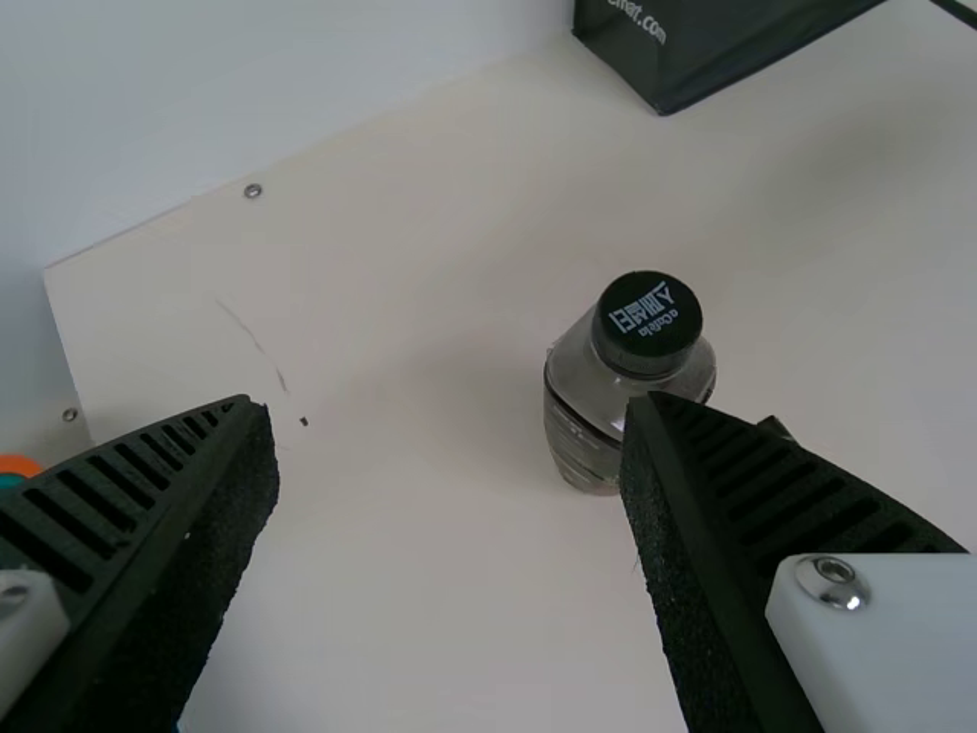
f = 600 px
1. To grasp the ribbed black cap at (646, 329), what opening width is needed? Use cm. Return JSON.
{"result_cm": 3.7}
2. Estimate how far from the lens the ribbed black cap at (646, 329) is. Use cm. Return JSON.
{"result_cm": 21.6}
